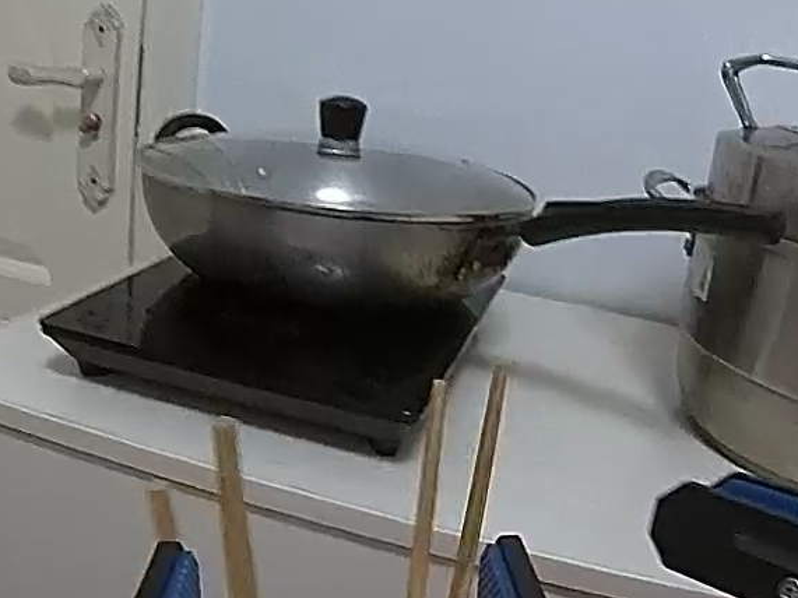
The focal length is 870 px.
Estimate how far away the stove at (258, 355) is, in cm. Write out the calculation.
Physical size ≈ 27.6 cm
Edge pixels: (48, 336), (446, 373)
Size in pixels = √((446 - 48)² + (373 - 336)²) = 400 px
Distance = focal length · physical size / size in pixels = 870 · 27.6 / 400 = 60.0 cm
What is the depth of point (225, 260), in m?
0.610
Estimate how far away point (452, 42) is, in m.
0.861
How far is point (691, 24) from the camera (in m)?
0.775
